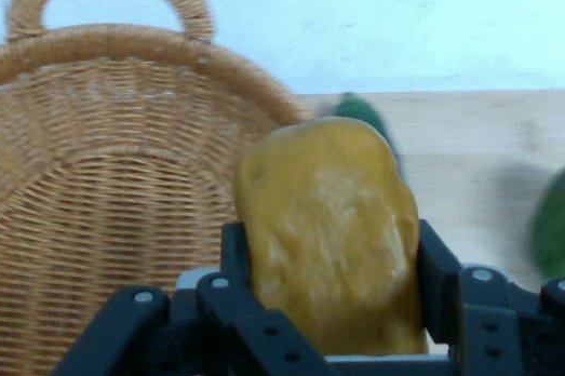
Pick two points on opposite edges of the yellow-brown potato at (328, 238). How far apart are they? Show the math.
Physical size ≈ 4.5 cm
Edges: (248, 244), (419, 232)
Size in the image = √((419 − 248)² + (244 − 232)²) = 171 px
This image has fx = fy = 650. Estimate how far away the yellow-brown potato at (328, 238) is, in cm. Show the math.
Distance = focal length × physical size ÷ size in the image = 650 × 4.5 ÷ 171 = 17.1 cm
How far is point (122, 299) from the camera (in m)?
0.14
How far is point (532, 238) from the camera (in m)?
0.39
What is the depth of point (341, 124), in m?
0.19
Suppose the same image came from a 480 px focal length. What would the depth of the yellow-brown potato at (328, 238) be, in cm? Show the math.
Distance = focal length × physical size ÷ size in the image = 480 × 4.5 ÷ 171 = 12.6 cm
